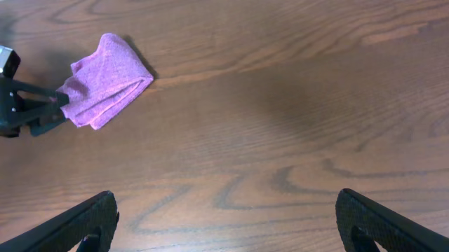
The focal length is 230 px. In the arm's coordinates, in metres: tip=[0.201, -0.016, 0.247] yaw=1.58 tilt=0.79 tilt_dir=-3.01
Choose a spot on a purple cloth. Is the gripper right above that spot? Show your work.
Purple cloth: pixel (111, 78)
Where the gripper would land: (244, 209)
Error right in the picture ≈ -0.225 m
Error up in the picture ≈ 0.215 m
Picture right, in the arm's axes = (cos(yaw), sin(yaw)) = (cos(1.58), sin(1.58)) = (-0.009, 1.000)
Picture up, in the arm's axes = (-sin(yaw), cos(yaw)) = (-1.000, -0.009)
Move = error right * picture right + error up * picture up = -0.225 * (-0.009, 1.000) + 0.215 * (-1.000, -0.009) = (-0.213, -0.227) m
Goal = tip + move = (0.201, -0.016) + (-0.213, -0.227) = (-0.012, -0.243) m
Distance to move = sqrt((-0.213)^2 + (-0.227)^2) = 0.311 m
Lined up (within 0.02 m)? 0.311 >= 0.02, so no
